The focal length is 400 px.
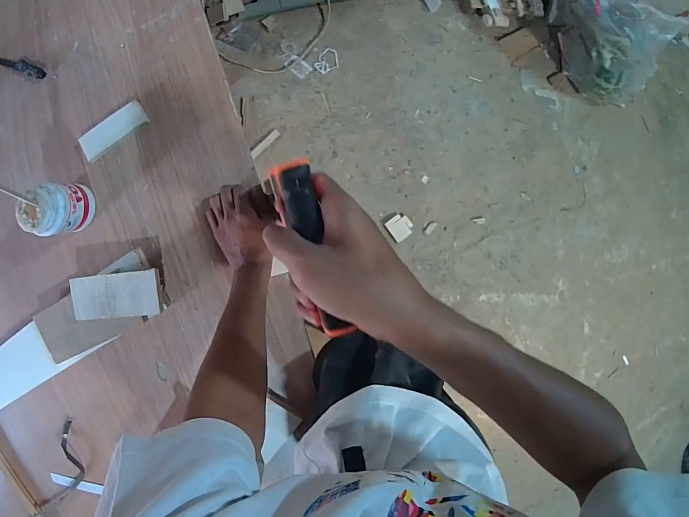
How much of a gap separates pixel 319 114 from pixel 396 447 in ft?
3.707

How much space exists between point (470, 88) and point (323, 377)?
1246 mm

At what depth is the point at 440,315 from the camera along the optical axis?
0.233 m

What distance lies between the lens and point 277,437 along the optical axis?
0.613 meters

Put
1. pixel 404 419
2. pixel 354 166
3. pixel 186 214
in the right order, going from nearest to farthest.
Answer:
pixel 404 419, pixel 186 214, pixel 354 166

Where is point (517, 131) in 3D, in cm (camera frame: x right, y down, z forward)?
(67.1, -49.4, 139.0)

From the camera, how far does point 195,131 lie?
567 millimetres

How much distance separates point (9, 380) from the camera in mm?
555

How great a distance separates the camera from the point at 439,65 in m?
1.317

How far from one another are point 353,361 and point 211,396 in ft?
0.802

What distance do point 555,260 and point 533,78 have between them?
727 mm

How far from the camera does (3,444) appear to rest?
58.2cm

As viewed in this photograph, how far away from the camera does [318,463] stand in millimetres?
447

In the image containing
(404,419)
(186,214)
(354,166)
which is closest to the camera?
(404,419)

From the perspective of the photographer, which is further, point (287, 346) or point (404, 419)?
point (287, 346)

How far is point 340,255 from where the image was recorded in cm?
23.4

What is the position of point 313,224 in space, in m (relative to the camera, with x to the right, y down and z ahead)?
(-0.020, -0.022, 0.258)

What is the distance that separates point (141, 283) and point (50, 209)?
17.8 cm

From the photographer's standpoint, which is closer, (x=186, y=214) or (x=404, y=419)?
(x=404, y=419)

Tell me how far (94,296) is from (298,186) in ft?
1.484

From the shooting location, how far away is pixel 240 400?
1.087ft

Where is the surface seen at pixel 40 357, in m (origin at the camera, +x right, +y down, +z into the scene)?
(-0.544, 0.165, 0.555)
